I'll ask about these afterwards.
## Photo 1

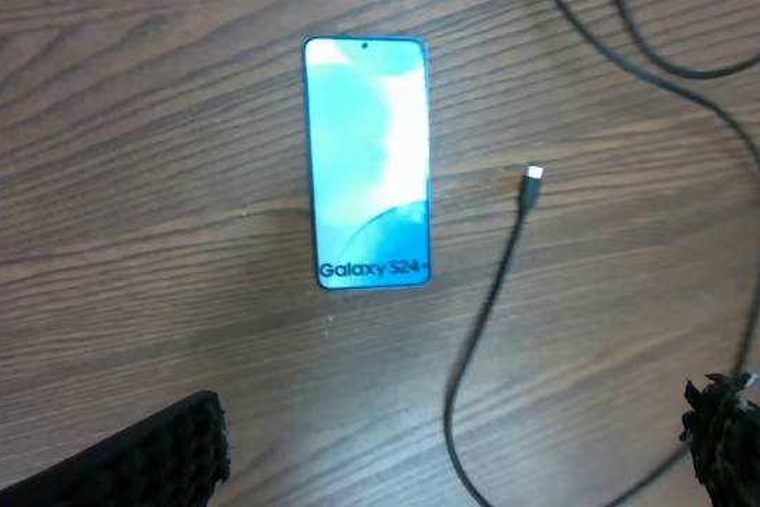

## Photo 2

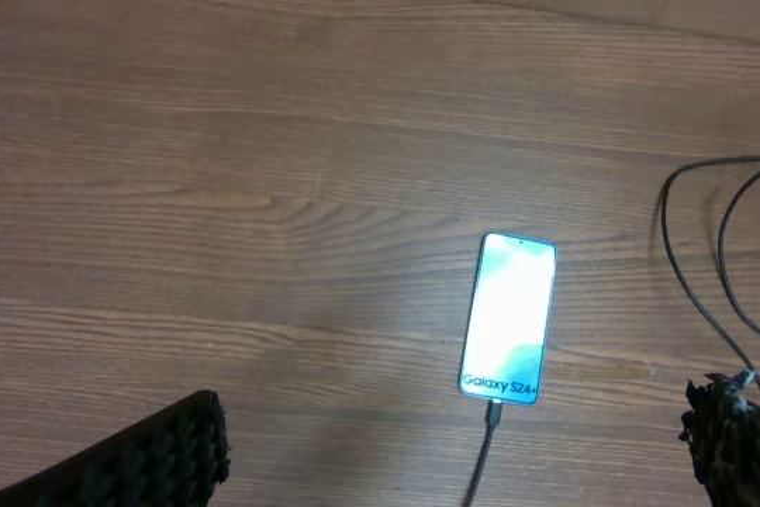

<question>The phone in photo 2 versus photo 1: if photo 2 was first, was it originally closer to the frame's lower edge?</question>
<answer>Yes</answer>
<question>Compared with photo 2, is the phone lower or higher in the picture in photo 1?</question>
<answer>Higher</answer>
